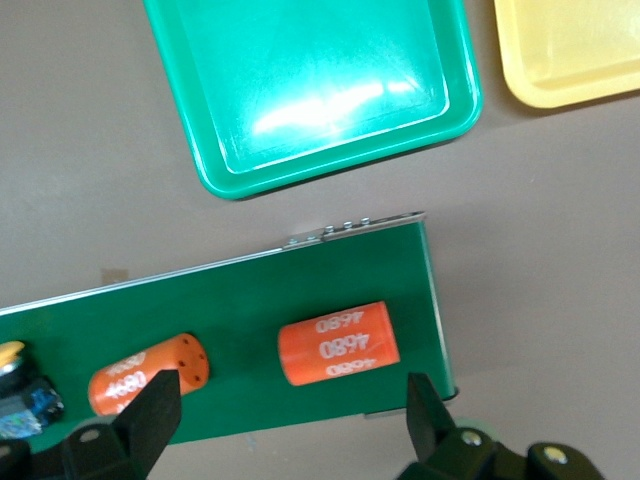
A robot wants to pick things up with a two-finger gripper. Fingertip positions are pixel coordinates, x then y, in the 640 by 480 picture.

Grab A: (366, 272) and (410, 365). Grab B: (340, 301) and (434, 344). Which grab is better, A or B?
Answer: A

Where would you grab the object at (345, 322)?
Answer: [[308, 295], [365, 373]]

